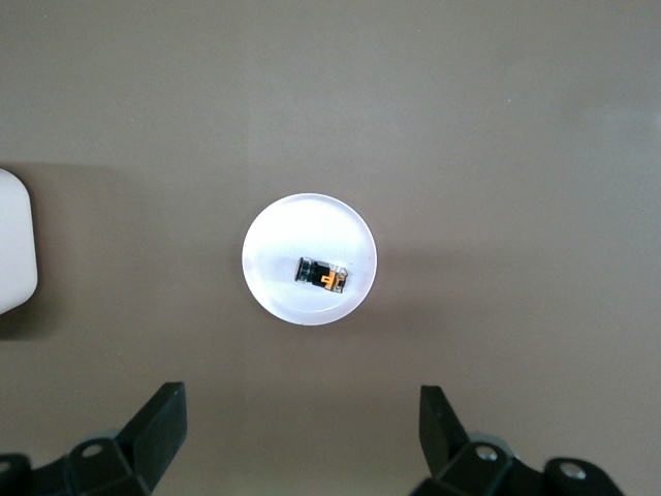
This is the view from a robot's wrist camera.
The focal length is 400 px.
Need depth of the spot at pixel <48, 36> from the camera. Maybe 51.6cm.
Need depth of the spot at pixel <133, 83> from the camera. Maybe 52.5cm.
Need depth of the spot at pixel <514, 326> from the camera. Maybe 58.1cm.
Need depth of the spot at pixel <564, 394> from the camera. Maybe 60.0cm.
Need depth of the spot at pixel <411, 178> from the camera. Maybe 54.4cm.
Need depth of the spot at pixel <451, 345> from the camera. Maybe 58.8cm.
